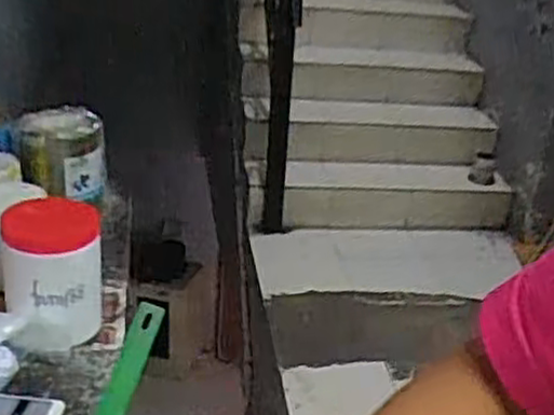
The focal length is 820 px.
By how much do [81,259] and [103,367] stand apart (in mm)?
124

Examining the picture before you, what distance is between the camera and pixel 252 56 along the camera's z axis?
9.237ft

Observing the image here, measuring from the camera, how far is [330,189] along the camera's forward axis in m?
2.713

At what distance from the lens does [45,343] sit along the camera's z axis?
34.33 inches

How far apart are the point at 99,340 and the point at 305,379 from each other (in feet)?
4.084

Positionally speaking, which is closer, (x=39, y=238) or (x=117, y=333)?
(x=39, y=238)

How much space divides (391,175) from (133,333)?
94.02 inches

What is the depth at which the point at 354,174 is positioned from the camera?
107.69 inches

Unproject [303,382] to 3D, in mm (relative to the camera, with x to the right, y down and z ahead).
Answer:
(71, 456, 2105)

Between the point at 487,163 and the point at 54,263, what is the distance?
2.217m

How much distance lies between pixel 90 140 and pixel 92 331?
12.50 inches

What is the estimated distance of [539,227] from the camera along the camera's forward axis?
2645 mm

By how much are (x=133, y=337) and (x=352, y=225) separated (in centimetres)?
238.9

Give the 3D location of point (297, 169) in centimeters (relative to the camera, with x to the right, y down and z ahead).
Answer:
(7.3, -13.2, 288.3)

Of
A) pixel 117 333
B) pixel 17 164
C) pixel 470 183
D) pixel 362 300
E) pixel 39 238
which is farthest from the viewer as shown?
pixel 470 183

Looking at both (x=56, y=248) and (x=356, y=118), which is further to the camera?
(x=356, y=118)

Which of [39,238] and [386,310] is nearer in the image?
[39,238]

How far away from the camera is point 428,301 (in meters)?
2.573

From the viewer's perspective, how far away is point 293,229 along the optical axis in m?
2.978

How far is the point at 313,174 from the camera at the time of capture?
2826 mm

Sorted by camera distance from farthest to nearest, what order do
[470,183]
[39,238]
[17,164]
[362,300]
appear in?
[470,183]
[362,300]
[17,164]
[39,238]

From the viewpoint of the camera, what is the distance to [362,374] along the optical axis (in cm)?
217.7

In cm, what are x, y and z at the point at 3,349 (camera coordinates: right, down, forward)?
(-27.6, 14.5, 83.7)
